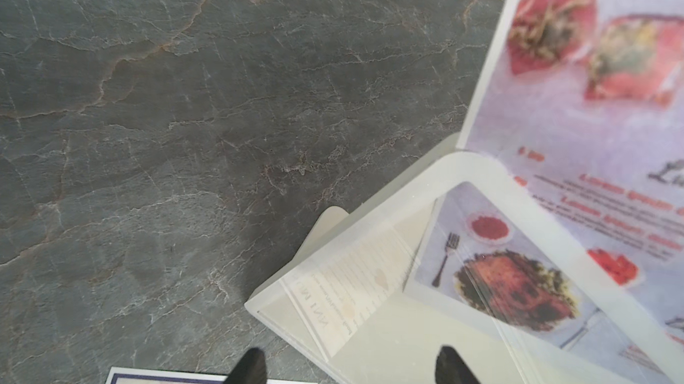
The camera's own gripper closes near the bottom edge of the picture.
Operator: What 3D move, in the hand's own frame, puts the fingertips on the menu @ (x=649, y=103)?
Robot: Right 0.077 metres, up 0.065 metres, forward 0.022 metres.
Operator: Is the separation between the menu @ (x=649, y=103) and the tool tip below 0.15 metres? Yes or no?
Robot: Yes.
